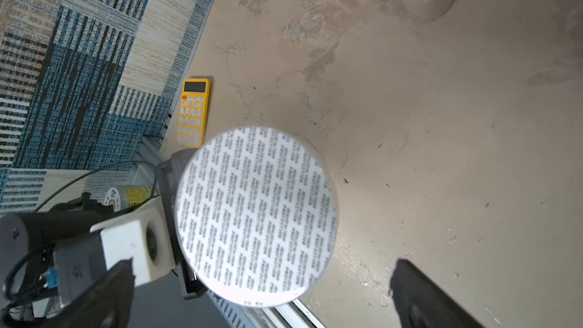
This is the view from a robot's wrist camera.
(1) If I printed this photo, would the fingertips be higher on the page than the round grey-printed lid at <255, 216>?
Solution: no
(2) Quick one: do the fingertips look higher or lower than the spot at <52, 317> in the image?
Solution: higher
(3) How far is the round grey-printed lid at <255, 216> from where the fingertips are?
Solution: 0.04 m
